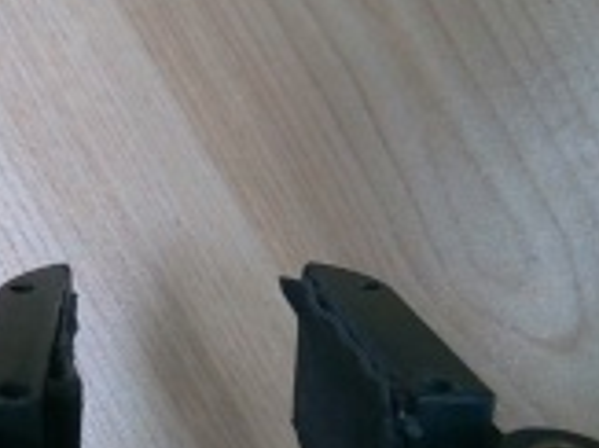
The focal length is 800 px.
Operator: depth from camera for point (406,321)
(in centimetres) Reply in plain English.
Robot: The estimated depth of point (406,321) from the camera is 8.8 cm.
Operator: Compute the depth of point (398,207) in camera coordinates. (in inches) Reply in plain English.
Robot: From the viewpoint of this photo, point (398,207) is 5.7 in away.
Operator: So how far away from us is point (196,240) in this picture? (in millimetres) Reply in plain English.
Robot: Point (196,240) is at a depth of 142 mm.
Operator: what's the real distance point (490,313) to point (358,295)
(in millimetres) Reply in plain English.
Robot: Measured in 3D, the distance from point (490,313) to point (358,295) is 57 mm.
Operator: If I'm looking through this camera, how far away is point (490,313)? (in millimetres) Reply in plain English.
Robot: Point (490,313) appears at a camera distance of 146 mm.
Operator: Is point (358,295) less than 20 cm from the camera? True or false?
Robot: true
